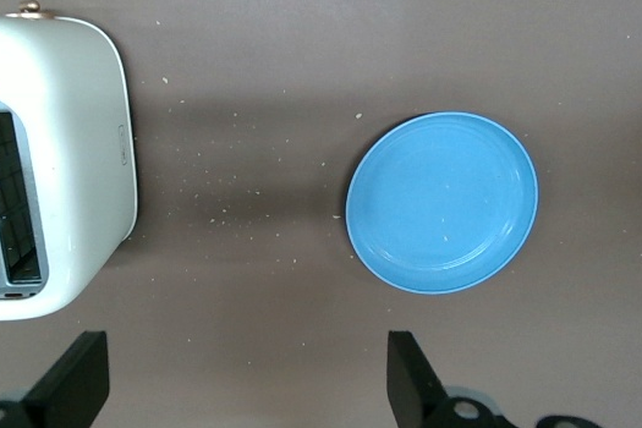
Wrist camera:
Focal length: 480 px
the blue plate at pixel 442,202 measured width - 19.7 cm
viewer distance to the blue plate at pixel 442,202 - 50.2 cm
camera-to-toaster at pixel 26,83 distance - 30.8 cm
